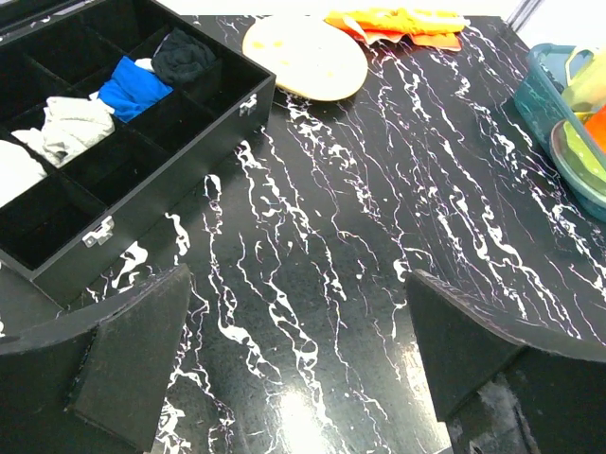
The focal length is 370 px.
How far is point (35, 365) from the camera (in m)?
0.062
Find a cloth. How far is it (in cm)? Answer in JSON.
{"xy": [133, 89], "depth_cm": 42.6}
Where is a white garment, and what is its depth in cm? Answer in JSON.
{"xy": [77, 123], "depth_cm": 38.1}
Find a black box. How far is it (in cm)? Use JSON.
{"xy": [68, 227], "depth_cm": 38.0}
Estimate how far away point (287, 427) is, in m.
0.345
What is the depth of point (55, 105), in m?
0.383
